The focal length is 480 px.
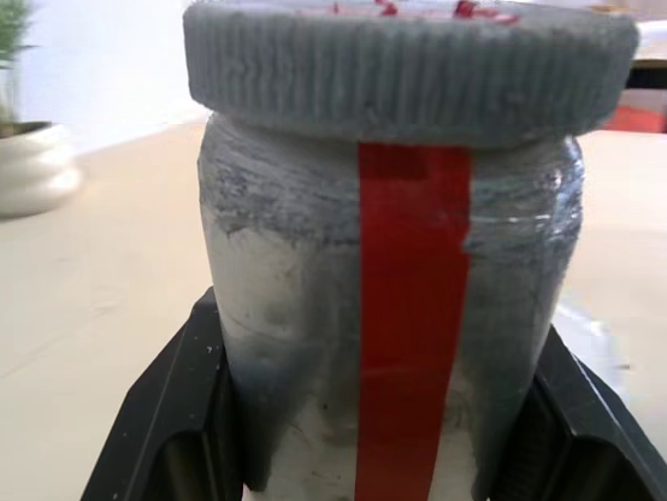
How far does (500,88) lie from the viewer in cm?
5.3

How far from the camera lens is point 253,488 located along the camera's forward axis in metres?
0.072

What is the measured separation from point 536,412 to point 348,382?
0.084 feet

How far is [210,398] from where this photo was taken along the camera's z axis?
0.060 metres

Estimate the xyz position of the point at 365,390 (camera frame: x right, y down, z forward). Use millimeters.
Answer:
(4, 17, 56)

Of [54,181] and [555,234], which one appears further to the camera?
[54,181]

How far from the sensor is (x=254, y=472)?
0.070 meters

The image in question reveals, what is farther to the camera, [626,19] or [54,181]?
[54,181]

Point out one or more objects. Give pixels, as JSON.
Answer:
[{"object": "jar", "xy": [388, 379]}]

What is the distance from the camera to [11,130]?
1.590ft

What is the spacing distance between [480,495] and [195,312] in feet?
0.169

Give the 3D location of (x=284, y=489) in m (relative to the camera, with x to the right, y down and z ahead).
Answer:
(-0.007, 0.034, 0.067)

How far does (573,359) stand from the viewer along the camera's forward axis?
0.067m

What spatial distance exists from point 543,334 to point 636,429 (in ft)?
0.052

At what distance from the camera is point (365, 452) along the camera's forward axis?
0.197 feet

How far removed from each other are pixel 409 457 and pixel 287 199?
3.6 centimetres

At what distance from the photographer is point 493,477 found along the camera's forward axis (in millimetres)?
69

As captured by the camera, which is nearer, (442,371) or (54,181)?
(442,371)
